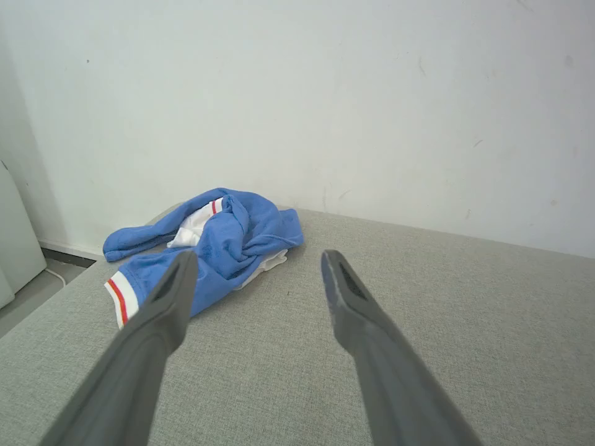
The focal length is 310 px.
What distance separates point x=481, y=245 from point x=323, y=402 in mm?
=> 349
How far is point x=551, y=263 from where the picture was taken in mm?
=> 426
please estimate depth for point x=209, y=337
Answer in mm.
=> 268
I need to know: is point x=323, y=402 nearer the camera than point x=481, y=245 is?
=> Yes
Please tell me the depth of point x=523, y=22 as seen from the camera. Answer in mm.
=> 441
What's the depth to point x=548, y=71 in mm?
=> 464
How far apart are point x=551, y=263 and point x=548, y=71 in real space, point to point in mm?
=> 284
